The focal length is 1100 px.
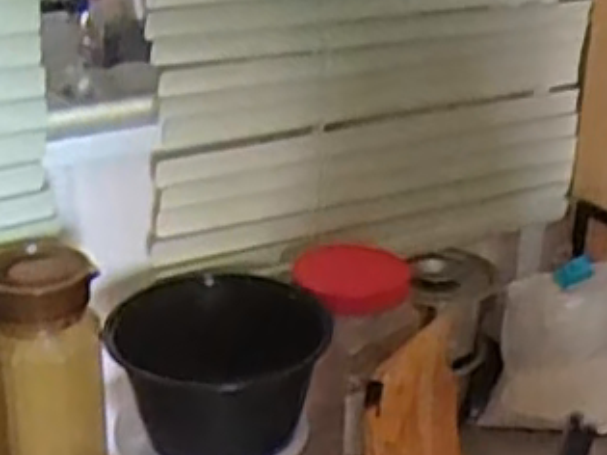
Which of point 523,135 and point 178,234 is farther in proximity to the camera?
point 523,135

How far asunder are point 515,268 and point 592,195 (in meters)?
0.110

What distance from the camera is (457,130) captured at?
1.005 m

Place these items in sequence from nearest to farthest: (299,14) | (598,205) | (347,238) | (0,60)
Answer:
(0,60), (299,14), (347,238), (598,205)

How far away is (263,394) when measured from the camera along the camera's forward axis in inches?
31.64

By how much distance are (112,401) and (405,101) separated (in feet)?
1.167

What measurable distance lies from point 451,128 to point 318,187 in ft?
0.484

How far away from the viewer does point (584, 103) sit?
3.538ft

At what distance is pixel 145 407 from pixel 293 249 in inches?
8.27

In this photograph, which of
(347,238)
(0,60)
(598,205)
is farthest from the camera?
(598,205)

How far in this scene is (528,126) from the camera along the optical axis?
1048mm

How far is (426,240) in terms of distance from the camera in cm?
101.7

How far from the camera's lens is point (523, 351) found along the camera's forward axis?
992 mm

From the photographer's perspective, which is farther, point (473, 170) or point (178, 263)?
point (473, 170)

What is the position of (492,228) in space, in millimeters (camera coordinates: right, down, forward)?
(182, 1, 1052)

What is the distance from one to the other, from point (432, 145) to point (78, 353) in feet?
1.233

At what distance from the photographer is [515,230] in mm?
1064

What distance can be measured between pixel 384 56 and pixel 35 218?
1.044ft

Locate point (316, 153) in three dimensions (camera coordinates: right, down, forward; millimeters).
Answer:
(11, -61, 915)

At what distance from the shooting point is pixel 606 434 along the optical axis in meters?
1.033

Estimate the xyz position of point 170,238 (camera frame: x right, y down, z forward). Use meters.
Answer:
(-0.106, 0.009, 0.884)

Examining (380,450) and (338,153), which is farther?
(338,153)

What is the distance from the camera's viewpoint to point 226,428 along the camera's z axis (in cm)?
80.2
